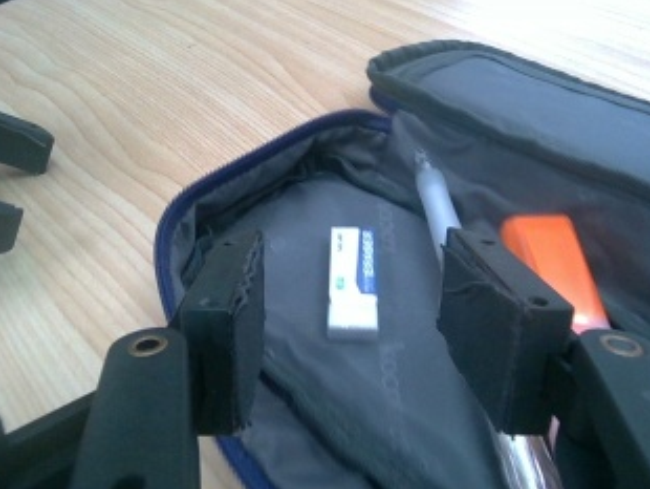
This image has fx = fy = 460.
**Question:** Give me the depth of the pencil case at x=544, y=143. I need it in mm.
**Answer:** 172mm

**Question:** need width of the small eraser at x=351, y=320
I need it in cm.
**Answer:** 1.7cm

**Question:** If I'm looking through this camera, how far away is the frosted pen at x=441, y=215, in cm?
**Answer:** 17.7cm

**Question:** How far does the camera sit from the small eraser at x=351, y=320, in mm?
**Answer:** 163mm

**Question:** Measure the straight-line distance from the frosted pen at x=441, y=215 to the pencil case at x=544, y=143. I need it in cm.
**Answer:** 4.7cm

